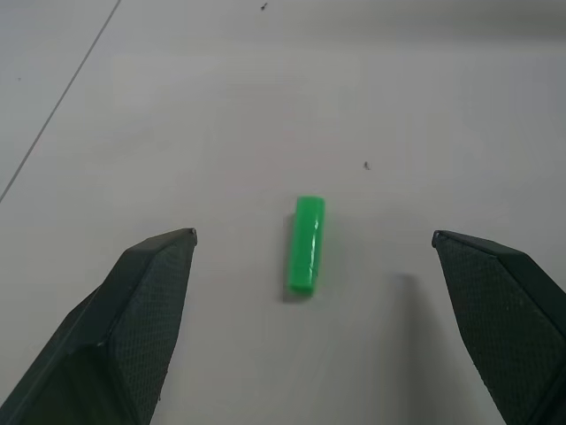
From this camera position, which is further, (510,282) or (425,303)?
(425,303)

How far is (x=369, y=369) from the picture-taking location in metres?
0.098

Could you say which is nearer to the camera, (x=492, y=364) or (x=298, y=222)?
(x=492, y=364)

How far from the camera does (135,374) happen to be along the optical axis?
63mm

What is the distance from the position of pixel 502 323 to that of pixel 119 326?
0.241ft

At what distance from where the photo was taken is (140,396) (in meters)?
0.064

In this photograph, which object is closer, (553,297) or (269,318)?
(553,297)

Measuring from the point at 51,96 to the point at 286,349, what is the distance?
0.641 ft

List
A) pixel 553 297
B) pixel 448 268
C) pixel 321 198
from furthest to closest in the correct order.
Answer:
pixel 321 198 > pixel 448 268 > pixel 553 297

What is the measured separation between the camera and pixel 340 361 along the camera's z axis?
0.101 metres

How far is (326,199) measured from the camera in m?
0.130

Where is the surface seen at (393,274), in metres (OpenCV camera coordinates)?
(0.035, 0.019, 0.112)

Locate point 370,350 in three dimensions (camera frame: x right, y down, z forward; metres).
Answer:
(0.026, 0.040, 0.101)

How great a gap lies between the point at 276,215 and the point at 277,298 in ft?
0.104

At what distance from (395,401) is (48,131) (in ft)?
0.661

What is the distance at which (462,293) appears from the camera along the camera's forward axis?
86mm

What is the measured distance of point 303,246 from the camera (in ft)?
0.376

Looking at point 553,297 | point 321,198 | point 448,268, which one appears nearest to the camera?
point 553,297

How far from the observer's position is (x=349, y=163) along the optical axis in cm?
13.8

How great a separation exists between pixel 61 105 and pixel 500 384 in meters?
0.228

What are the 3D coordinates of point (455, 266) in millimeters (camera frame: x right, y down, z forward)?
(45, 14, 90)

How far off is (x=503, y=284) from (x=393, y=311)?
1.61 inches

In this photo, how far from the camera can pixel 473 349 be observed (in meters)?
0.081
